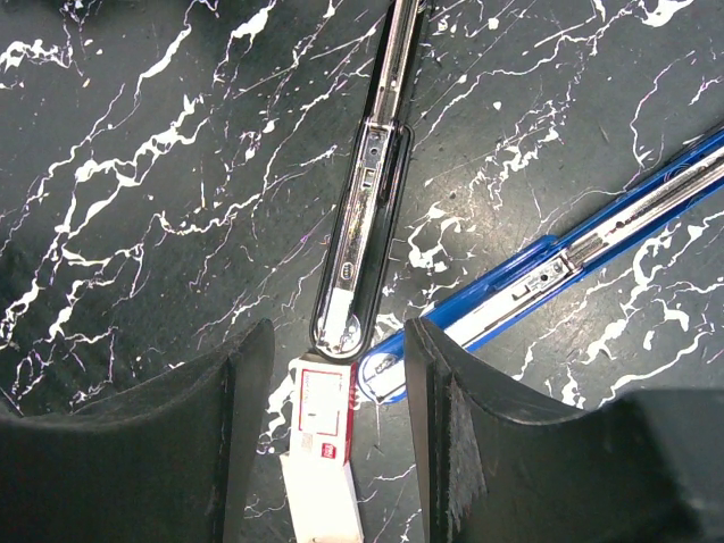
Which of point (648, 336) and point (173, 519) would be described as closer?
point (173, 519)

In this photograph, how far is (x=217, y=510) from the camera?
0.083m

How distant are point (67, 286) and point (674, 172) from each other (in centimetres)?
41.3

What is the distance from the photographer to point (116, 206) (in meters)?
0.327

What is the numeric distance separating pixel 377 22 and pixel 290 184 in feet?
0.382

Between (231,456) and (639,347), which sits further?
(639,347)

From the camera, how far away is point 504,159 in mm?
272

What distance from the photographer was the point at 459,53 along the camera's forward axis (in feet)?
0.896

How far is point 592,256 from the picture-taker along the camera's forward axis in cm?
24.3

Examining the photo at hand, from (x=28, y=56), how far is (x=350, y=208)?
28.2cm

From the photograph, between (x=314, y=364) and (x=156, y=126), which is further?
(x=156, y=126)

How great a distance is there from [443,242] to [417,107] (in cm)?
8.6

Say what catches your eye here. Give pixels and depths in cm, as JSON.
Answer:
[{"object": "blue stapler", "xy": [567, 258], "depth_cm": 24.4}, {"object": "opened black stapler", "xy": [365, 215], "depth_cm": 26.4}, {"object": "red-and-white staple box", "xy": [323, 422], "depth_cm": 28.8}]

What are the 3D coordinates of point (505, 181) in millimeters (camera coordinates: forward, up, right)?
(272, 55, 87)

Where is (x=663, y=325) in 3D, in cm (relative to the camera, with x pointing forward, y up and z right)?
(25.9, -3.2, 17.7)

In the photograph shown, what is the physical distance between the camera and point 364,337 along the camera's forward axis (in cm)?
29.1

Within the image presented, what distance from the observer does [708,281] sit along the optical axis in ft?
0.831

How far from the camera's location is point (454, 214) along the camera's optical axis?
28.0 centimetres
